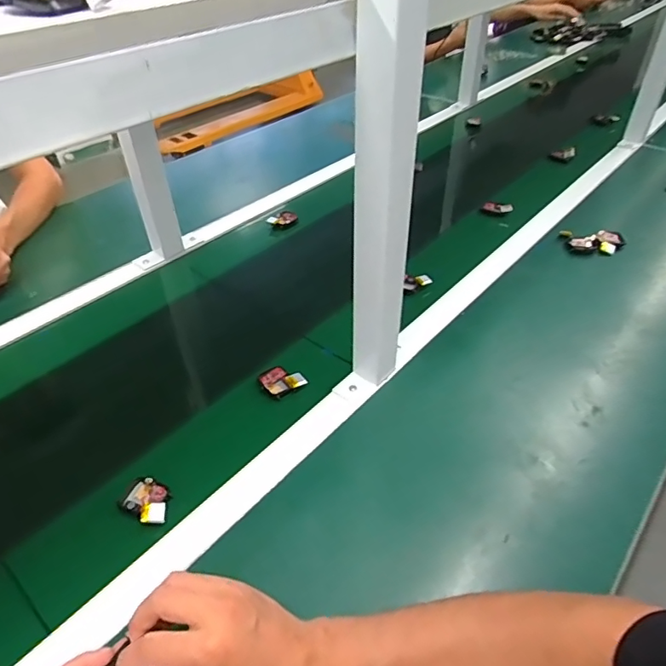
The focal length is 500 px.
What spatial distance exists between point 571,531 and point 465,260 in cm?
49.1

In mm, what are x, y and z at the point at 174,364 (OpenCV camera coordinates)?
(-363, 73, 1153)

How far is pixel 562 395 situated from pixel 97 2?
56.6 centimetres

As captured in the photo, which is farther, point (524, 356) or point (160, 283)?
point (160, 283)

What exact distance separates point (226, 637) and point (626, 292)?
0.665 meters

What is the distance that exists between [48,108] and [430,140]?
48.09 inches

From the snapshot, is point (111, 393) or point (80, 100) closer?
point (80, 100)

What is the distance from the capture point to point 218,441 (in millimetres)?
598

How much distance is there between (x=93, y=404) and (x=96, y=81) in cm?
97.3

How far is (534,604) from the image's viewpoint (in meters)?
0.362

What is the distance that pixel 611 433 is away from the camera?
55.9 cm

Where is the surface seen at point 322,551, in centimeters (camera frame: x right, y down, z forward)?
(-1.0, 20.0, 46.3)

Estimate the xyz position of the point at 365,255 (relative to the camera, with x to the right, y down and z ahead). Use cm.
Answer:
(3.3, -7.8, 50.7)

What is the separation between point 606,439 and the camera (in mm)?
553

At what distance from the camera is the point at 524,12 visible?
1.639 metres

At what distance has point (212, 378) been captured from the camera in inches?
38.75

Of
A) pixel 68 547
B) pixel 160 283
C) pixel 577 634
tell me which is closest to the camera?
pixel 577 634

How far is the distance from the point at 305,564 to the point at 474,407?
9.81 inches

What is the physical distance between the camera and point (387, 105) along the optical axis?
40.3 centimetres

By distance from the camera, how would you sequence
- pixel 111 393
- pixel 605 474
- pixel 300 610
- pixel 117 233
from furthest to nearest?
pixel 111 393
pixel 117 233
pixel 605 474
pixel 300 610

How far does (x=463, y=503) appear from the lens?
496 mm

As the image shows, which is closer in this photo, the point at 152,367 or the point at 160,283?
the point at 160,283

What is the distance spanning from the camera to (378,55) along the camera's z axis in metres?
0.386
